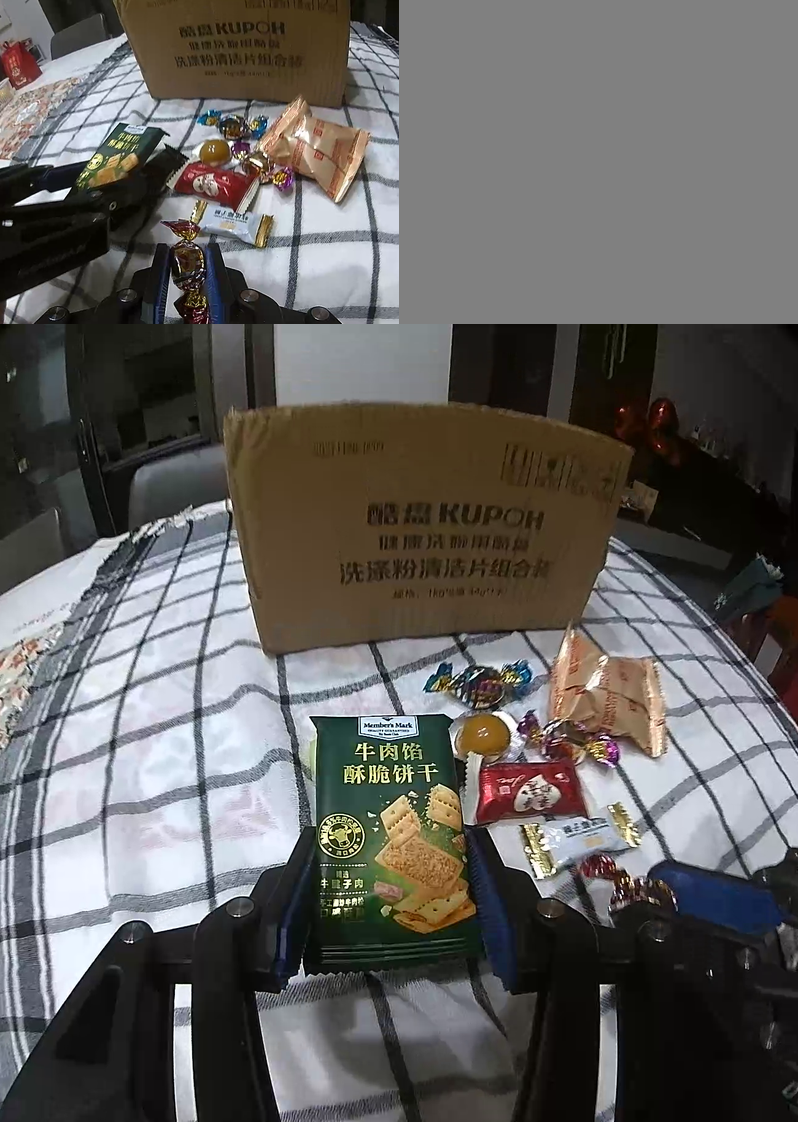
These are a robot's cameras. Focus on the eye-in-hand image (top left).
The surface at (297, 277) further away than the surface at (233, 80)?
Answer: no
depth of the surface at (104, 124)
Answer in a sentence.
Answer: The surface at (104, 124) lies at roughly 30.0 centimetres from the camera.
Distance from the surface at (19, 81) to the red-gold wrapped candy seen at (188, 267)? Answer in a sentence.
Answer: distance from the red-gold wrapped candy seen at (188, 267) to the surface at (19, 81) is roughly 102.0 centimetres
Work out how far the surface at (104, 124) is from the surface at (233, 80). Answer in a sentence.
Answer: As the crow flies, the surface at (104, 124) to the surface at (233, 80) is 17.7 centimetres.
